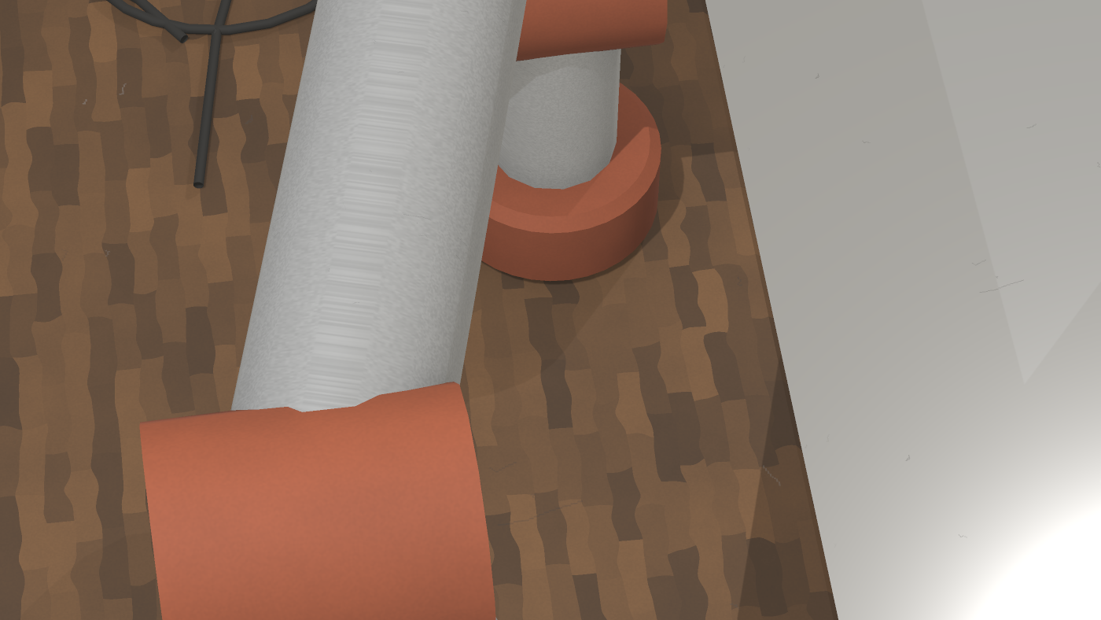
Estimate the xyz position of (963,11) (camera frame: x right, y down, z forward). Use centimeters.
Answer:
(29.5, -21.3, 235.5)

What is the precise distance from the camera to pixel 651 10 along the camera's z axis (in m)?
1.052

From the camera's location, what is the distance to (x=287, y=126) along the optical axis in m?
1.188

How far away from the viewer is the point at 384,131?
0.671 meters

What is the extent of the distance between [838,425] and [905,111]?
0.273 meters

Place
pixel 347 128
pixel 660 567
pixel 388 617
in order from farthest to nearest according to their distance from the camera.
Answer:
pixel 660 567 > pixel 347 128 > pixel 388 617

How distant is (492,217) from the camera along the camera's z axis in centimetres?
112.4

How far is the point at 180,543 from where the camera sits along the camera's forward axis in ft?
2.030

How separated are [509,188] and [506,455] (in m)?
0.093

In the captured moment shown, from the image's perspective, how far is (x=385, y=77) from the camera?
0.678m

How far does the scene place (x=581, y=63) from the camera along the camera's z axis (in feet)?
3.536

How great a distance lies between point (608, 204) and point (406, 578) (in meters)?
0.510

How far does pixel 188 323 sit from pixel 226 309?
14 millimetres

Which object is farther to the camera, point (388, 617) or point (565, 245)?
point (565, 245)

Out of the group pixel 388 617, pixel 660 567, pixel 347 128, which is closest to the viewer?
pixel 388 617

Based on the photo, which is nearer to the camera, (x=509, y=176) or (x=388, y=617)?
(x=388, y=617)

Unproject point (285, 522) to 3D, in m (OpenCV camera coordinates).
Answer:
(-0.050, 0.040, 0.621)

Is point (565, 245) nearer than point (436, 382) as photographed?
No

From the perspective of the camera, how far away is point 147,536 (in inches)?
42.63

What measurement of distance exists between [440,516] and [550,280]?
52.2 cm

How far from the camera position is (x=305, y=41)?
121.2 centimetres

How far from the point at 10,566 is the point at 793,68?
4.324 ft

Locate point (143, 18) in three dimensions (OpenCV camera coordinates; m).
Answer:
(-0.150, -0.107, 1.214)
